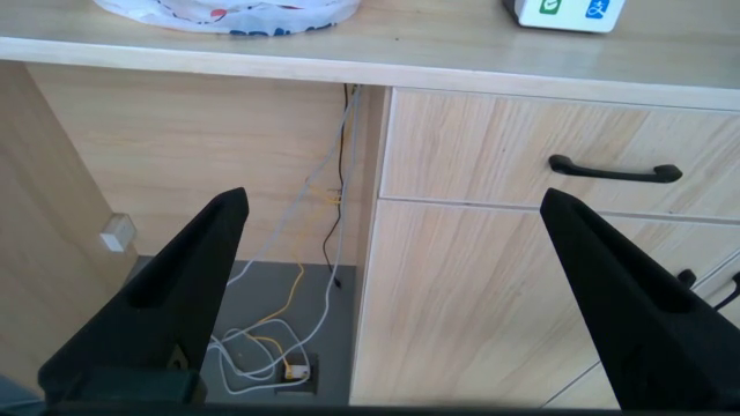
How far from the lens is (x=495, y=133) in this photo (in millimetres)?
349

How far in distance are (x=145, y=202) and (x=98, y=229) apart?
0.137m

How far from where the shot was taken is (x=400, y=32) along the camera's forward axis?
0.357 metres

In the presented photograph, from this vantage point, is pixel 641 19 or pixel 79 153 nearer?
pixel 641 19

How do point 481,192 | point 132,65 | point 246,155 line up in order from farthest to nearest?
point 246,155 > point 481,192 > point 132,65

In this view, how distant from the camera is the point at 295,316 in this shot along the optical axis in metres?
1.204

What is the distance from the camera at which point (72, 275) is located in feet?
3.334

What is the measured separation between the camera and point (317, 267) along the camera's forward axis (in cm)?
131.4

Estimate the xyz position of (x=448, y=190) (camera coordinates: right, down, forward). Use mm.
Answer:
(78, -24, 400)

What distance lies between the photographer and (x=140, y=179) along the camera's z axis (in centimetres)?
107.0

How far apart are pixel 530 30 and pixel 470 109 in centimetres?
12.8

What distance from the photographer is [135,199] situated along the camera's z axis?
1125 millimetres

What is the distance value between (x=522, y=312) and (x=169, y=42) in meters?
0.556

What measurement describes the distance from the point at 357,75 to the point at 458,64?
8.3cm

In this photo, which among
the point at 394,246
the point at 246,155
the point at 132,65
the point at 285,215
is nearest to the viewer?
the point at 132,65

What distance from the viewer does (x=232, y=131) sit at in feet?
3.110

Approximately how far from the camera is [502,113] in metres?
0.333

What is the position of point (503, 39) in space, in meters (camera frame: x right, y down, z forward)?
(0.121, -0.160, 0.361)

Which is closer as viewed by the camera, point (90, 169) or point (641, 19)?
point (641, 19)

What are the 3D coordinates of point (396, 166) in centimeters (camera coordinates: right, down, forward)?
(2.3, -4.5, 37.7)

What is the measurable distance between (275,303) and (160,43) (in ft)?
3.348

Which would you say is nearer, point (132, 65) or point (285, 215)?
point (132, 65)

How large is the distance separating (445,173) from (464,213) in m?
0.064
